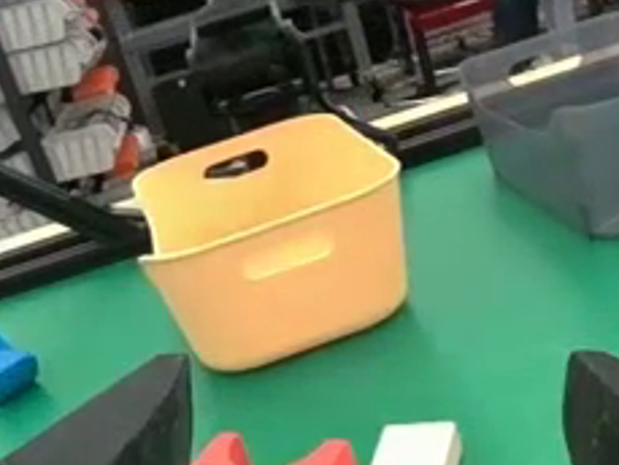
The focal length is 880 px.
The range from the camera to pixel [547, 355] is 40.5 centimetres.
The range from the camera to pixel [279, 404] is 42.1 centimetres.
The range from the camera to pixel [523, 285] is 46.4 centimetres.
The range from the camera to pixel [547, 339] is 41.6 centimetres.
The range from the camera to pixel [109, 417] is 8.4 centimetres.
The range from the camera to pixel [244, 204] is 58.0 centimetres.
